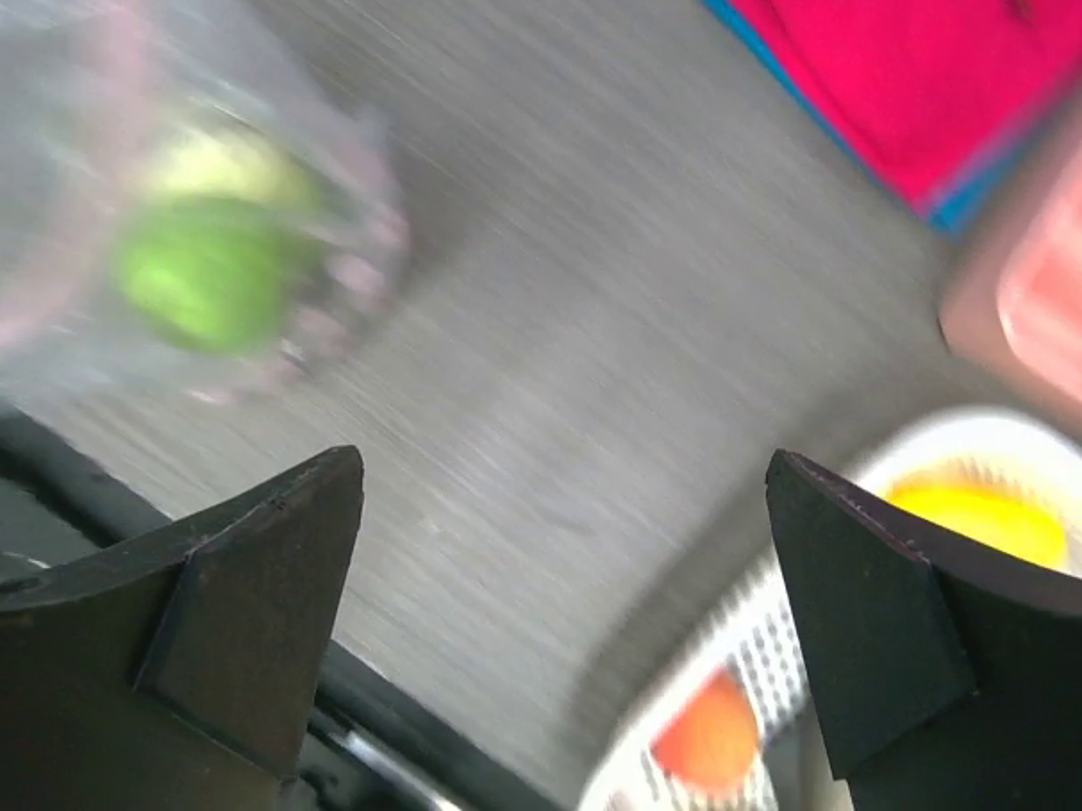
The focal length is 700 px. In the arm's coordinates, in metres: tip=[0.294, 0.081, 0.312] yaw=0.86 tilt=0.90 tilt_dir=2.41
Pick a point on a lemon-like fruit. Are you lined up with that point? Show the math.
Lemon-like fruit: pixel (1006, 524)
Spot straight below the gripper: (557, 422)
Offset right in the image: about 0.255 m
Offset up in the image: about -0.056 m
Image right, in the arm's axes = (cos(yaw), sin(yaw)) = (cos(0.86), sin(0.86)) = (0.652, 0.758)
Image up, in the arm's axes = (-sin(yaw), cos(yaw)) = (-0.758, 0.652)
Move = offset right * image right + offset up * image up = 0.255 * (0.652, 0.758) + (-0.056) * (-0.758, 0.652) = (0.209, 0.157) m
Target = tip + move = (0.294, 0.081) + (0.209, 0.157) = (0.503, 0.238) m
Distance to move = sqrt(0.209^2 + 0.157^2) = 0.261 m
Lined up (within 0.02 m)? 0.261 >= 0.02, so no
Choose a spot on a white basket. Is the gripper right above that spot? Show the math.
White basket: pixel (990, 445)
Spot straight below the gripper: (557, 422)
Offset right in the image: about 0.233 m
Offset up in the image: about -0.010 m
Image right, in the arm's axes = (cos(yaw), sin(yaw)) = (cos(0.86), sin(0.86)) = (0.652, 0.758)
Image up, in the arm's axes = (-sin(yaw), cos(yaw)) = (-0.758, 0.652)
Move = offset right * image right + offset up * image up = 0.233 * (0.652, 0.758) + (-0.010) * (-0.758, 0.652) = (0.159, 0.170) m
Target = tip + move = (0.294, 0.081) + (0.159, 0.170) = (0.453, 0.251) m
Distance to move = sqrt(0.159^2 + 0.170^2) = 0.233 m
Lined up (within 0.02 m)? 0.233 >= 0.02, so no
